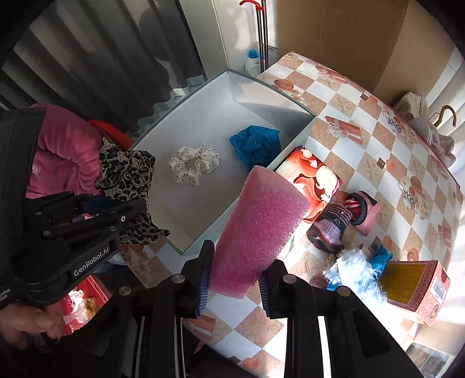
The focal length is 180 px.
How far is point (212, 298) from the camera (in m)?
0.27
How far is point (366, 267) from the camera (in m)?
0.19
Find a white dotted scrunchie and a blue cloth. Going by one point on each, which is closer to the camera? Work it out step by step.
White dotted scrunchie: at (189, 163), depth ≈ 32.5 cm
Blue cloth: at (257, 144), depth ≈ 28.9 cm
Comparison: 28.9 < 32.5
Closer: blue cloth
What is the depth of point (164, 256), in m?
0.30
